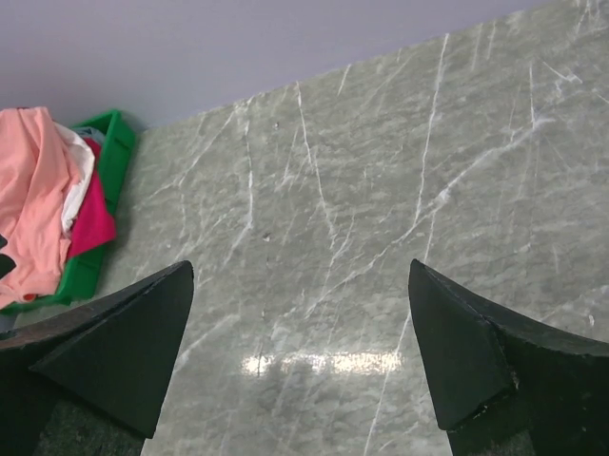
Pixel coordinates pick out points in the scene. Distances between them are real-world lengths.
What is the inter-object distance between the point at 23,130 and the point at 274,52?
41.9 centimetres

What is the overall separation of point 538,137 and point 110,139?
2.228 feet

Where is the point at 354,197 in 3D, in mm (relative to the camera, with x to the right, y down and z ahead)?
(55, -37, 485)

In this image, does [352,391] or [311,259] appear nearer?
[352,391]

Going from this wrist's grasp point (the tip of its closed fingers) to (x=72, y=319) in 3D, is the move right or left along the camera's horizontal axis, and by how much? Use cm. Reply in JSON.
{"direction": "left", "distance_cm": 5.2}

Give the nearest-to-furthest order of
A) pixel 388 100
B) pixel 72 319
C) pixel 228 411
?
pixel 72 319, pixel 228 411, pixel 388 100

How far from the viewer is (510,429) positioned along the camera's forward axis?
0.243ft

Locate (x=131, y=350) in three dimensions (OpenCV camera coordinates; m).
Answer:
(-0.049, 0.034, 0.101)

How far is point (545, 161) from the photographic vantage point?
40.7 centimetres

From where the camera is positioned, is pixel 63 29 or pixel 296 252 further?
pixel 63 29

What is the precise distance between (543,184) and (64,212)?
26.24 inches

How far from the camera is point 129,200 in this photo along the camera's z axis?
671 mm

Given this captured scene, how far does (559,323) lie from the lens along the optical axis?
339 millimetres

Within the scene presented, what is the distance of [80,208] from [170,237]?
155 millimetres

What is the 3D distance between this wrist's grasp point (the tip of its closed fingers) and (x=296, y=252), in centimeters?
33.5

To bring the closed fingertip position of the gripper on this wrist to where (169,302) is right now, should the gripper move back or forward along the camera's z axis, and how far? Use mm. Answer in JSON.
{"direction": "back", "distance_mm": 23}

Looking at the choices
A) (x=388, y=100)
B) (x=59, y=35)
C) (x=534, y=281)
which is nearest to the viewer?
(x=534, y=281)

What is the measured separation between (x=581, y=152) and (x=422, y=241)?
0.633 feet

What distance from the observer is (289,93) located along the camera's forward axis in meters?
0.623

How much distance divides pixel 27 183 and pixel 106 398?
26.04 inches

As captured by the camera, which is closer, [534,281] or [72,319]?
[72,319]

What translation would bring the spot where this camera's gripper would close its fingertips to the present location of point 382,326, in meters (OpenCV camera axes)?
(0.081, 0.089, 0.251)

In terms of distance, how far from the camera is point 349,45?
0.573 metres

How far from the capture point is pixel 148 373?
4.37 inches

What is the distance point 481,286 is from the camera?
379 millimetres

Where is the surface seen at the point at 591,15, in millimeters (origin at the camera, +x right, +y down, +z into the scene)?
(350, -263, 464)

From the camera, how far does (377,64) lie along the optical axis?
1.882 feet
